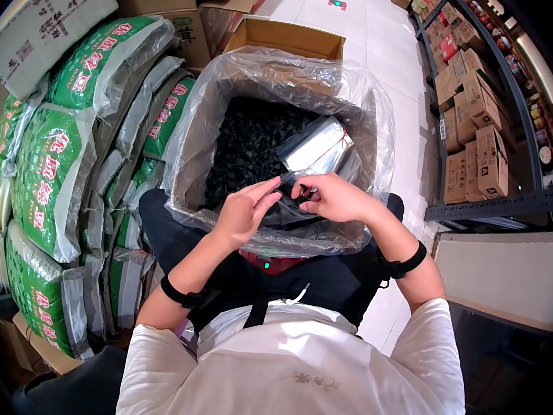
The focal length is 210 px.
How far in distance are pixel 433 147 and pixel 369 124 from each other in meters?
1.084

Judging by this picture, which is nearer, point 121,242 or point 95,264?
point 95,264

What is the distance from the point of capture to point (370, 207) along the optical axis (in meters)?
0.296

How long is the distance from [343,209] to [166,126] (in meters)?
0.678

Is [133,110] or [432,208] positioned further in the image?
[432,208]

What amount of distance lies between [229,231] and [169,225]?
0.238m

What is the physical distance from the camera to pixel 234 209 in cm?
31.3

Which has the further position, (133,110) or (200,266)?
(133,110)

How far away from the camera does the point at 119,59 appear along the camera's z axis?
33.3 centimetres

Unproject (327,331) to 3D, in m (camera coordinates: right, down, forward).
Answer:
(0.086, 0.202, 0.299)

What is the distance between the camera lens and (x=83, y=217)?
42.4 centimetres

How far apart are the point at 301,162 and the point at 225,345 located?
0.545 meters

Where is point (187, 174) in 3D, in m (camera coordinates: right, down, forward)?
(-0.223, -0.083, 0.494)

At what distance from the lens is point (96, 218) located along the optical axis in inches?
18.57

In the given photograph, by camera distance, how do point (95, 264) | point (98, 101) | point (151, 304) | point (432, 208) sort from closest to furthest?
1. point (151, 304)
2. point (98, 101)
3. point (95, 264)
4. point (432, 208)

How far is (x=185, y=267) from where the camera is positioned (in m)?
0.311

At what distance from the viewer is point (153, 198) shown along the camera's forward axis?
48.5 centimetres

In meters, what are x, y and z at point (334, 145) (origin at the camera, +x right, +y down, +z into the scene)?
(0.187, -0.197, 0.644)

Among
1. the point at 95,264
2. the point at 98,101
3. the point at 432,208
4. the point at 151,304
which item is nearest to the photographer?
the point at 151,304

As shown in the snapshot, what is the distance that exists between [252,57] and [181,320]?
0.635m

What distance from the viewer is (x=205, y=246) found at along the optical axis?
0.320m

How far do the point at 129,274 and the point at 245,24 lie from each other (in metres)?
1.122

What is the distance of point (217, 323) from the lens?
401 mm
